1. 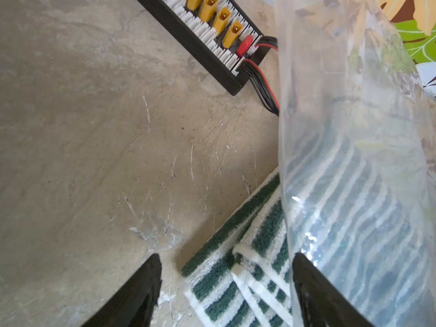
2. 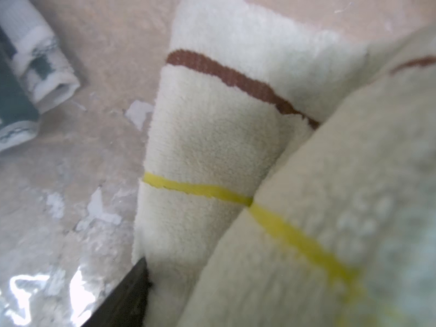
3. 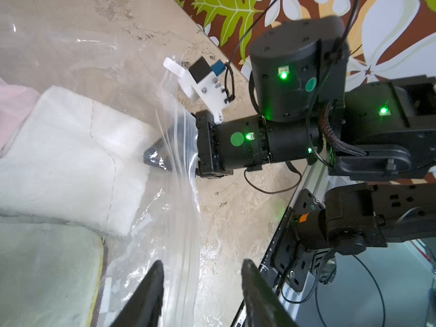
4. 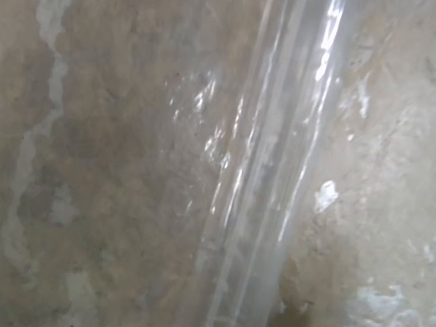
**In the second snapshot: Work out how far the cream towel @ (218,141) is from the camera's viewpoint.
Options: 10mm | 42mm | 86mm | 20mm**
86mm

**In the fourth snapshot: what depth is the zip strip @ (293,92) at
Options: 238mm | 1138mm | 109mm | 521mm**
109mm

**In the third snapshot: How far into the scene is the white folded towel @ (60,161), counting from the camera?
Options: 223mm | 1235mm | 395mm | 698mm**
223mm

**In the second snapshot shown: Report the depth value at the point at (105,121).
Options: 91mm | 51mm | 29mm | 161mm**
91mm

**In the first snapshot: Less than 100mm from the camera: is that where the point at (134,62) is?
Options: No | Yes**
No

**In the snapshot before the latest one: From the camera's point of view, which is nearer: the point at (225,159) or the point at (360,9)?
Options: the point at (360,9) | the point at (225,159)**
the point at (225,159)

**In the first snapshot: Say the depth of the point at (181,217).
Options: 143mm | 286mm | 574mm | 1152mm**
143mm

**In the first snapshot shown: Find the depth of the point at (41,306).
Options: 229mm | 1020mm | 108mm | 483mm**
108mm

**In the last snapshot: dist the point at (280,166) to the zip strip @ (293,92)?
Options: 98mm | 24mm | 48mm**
24mm

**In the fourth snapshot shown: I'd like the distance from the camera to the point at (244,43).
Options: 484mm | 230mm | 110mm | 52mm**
110mm

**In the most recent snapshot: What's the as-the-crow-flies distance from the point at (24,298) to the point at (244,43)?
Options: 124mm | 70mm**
124mm

